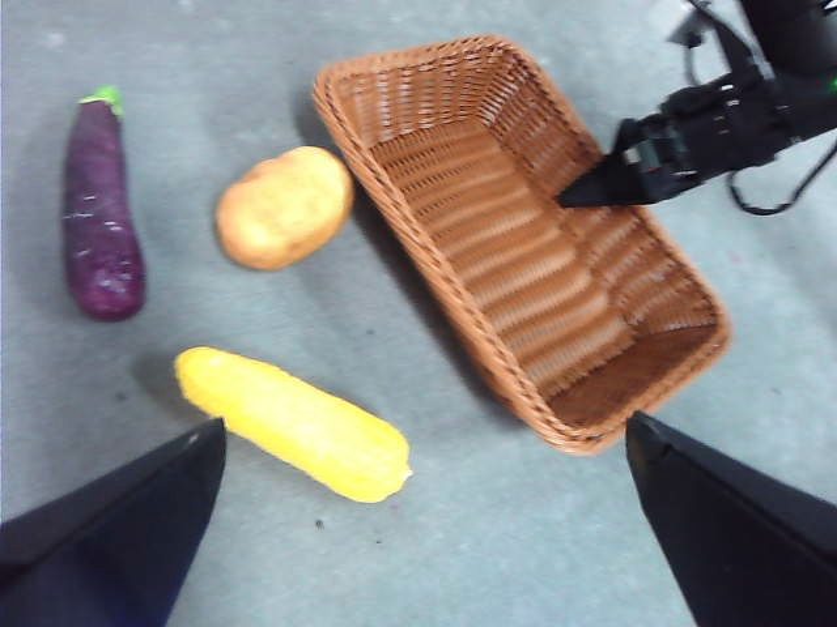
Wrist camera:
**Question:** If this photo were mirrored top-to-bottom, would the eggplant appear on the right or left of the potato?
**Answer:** left

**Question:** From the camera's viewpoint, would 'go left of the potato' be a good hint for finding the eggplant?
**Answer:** yes

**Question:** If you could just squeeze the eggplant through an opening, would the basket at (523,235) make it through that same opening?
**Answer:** no

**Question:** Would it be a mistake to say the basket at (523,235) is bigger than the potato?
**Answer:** no

